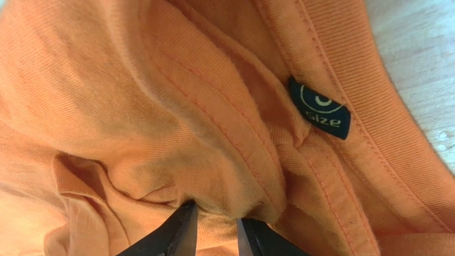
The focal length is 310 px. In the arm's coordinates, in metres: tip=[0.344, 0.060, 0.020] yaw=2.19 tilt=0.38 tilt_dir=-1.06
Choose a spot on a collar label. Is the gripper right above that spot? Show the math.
Collar label: pixel (319, 108)
Spot straight below the gripper: (215, 208)
Offset right in the image ~ 0.034 m
Offset up in the image ~ 0.068 m
Image right, in the arm's axes = (cos(yaw), sin(yaw)) = (cos(2.19), sin(2.19)) = (-0.580, 0.814)
Image up, in the arm's axes = (-sin(yaw), cos(yaw)) = (-0.814, -0.580)
Move = offset right * image right + offset up * image up = 0.034 * (-0.580, 0.814) + 0.068 * (-0.814, -0.580) = (-0.075, -0.012) m
Target = tip + move = (0.344, 0.060) + (-0.075, -0.012) = (0.269, 0.048) m
Length of the move = sqrt((-0.075)**2 + (-0.012)**2) = 0.076 m
Lined up (within 0.02 m)? 0.076 >= 0.02, so no
